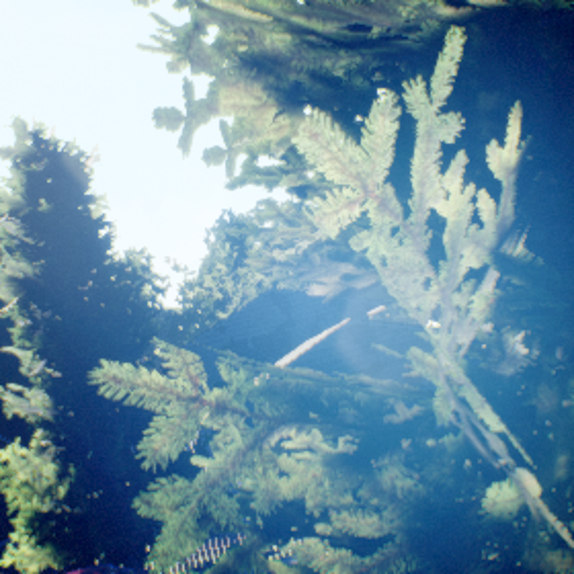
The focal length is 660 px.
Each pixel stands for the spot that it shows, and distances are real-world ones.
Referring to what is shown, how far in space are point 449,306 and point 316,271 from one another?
2.53 metres

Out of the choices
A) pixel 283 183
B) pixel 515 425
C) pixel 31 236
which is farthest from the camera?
pixel 31 236

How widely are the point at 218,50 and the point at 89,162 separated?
21.2 meters

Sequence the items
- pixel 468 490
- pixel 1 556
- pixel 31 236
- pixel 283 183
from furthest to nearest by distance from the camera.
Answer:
pixel 1 556 → pixel 31 236 → pixel 468 490 → pixel 283 183

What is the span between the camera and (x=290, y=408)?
3.27 metres

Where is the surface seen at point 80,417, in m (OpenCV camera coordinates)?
(-6.79, 4.17, 21.36)

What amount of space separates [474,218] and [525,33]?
2.02 meters

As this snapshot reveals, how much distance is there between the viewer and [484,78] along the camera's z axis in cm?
344

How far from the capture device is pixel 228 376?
3.16 metres

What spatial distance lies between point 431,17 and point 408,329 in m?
23.4

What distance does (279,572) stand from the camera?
4.53 m

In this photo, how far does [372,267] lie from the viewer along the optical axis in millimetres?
4918

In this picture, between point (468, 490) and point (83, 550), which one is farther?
point (83, 550)

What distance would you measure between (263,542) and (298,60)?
10.4 feet

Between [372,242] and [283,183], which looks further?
[283,183]

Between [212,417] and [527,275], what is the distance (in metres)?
1.50

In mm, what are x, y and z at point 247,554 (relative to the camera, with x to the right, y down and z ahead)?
(-289, 1758, 4544)

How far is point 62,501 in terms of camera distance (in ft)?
66.0

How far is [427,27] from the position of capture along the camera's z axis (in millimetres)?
3256

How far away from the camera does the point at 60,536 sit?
19.4m

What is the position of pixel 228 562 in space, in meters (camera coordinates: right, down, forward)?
(-0.41, 1.81, 4.54)

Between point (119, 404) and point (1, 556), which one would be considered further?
point (1, 556)

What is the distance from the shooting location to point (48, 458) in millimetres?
20457
